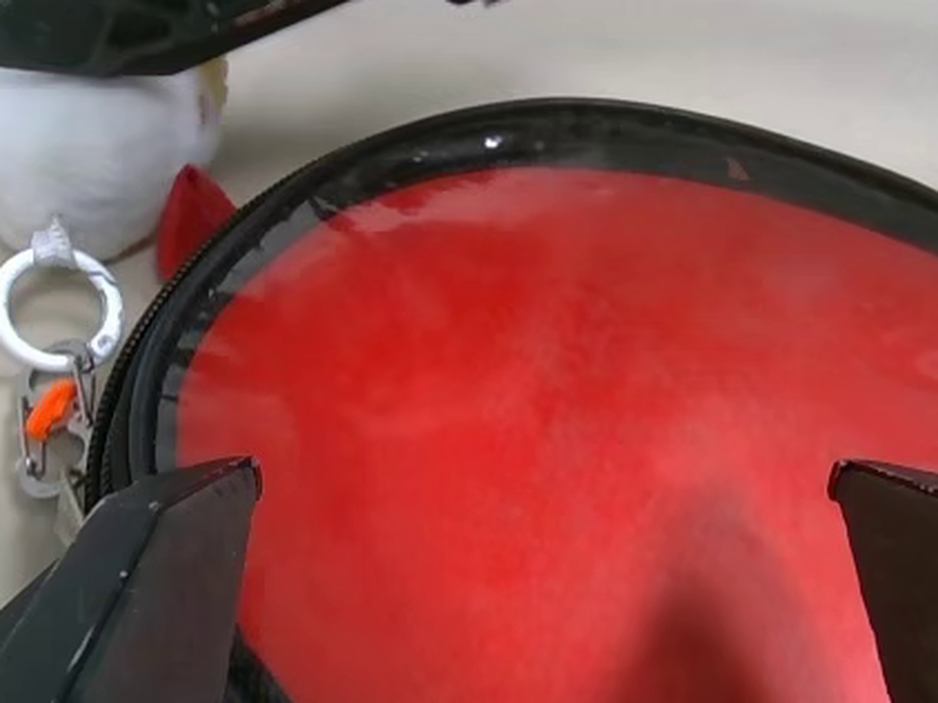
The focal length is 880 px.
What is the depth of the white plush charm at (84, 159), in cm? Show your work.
Real size ~ 2.9 cm
Opposite edges: (77, 241), (92, 81)
Size in pixels = sqrt((92 - 77)**2 + (241 - 81)**2) = 161 px
Depth = focal length * real size / size in pixels = 880 * 2.9 / 161 = 15.9 cm
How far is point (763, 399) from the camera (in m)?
0.145
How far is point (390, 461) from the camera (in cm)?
12.8
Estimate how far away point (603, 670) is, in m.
0.113
